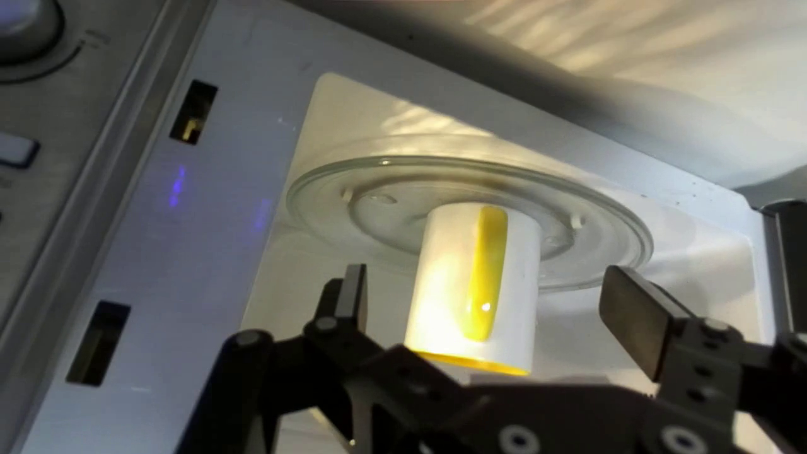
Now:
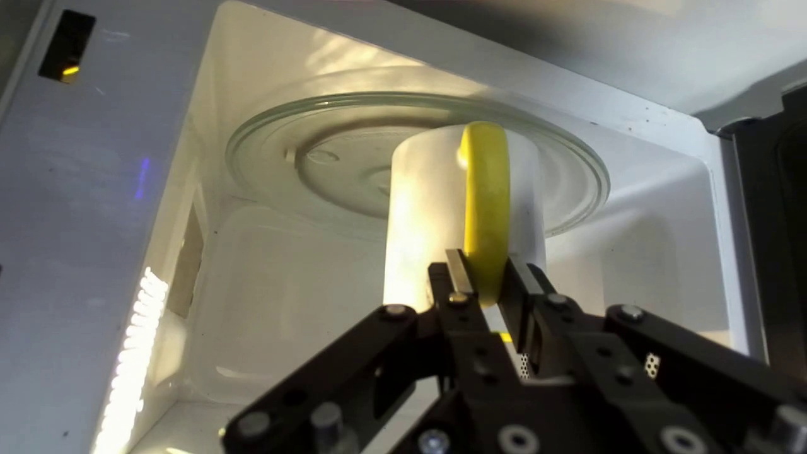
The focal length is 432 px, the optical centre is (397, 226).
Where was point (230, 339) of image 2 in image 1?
hidden
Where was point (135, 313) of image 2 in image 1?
hidden
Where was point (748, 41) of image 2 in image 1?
[798, 132]
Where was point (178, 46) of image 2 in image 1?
[283, 113]
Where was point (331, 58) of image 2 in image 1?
[407, 123]
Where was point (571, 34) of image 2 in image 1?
[627, 112]
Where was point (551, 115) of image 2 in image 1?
[603, 185]
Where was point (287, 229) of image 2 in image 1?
[326, 257]
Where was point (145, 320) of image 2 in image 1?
hidden
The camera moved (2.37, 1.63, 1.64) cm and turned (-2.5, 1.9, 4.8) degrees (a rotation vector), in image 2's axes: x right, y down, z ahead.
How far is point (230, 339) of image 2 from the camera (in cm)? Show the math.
Same point in image 1: hidden, so can't triangulate
Depth ≈ 39.9 cm
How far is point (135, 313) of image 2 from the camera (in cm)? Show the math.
Same point in image 1: hidden, so can't triangulate
Depth ≈ 14.0 cm
